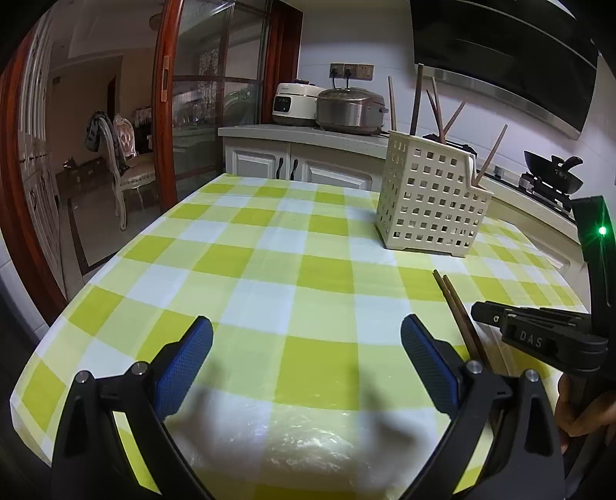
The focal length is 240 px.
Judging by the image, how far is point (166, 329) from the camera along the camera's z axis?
0.549 ft

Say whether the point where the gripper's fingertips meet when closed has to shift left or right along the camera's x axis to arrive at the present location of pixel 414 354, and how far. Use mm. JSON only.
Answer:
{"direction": "right", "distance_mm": 51}

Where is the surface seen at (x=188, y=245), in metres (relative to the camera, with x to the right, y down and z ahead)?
(-0.149, -0.010, 0.273)

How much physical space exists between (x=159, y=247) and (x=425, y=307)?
0.320 m

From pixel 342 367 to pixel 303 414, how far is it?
47 millimetres

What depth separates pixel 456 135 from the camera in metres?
0.899

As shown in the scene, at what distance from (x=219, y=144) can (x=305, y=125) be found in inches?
19.71

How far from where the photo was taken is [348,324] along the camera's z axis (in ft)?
0.636

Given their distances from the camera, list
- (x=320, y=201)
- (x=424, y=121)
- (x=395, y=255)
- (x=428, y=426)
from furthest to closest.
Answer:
1. (x=424, y=121)
2. (x=320, y=201)
3. (x=395, y=255)
4. (x=428, y=426)

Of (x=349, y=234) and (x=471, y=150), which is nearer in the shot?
(x=349, y=234)

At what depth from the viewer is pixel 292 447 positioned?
10.6 cm

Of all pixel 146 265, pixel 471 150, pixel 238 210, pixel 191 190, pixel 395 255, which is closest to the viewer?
pixel 146 265

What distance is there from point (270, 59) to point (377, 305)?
152.7cm

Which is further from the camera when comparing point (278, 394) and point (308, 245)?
point (308, 245)

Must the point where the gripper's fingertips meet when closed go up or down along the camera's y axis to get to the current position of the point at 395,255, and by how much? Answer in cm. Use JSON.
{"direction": "up", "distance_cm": 3.2}

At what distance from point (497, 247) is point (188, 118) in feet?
4.168

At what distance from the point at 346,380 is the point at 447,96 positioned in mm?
1276

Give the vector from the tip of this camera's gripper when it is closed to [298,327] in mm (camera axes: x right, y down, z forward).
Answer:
(-7, 26, 58)

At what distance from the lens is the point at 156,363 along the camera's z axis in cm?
7.1

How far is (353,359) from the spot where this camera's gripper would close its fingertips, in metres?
0.067

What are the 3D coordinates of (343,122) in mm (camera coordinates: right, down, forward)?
(147, -523, 841)

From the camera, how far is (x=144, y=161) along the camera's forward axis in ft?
6.348

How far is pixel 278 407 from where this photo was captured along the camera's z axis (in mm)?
129

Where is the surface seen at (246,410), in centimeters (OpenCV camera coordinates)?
(-3.9, 10.0, 12.4)

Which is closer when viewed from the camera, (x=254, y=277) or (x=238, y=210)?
(x=254, y=277)

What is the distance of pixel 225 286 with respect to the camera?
0.721 ft

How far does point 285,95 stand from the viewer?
3.148 feet
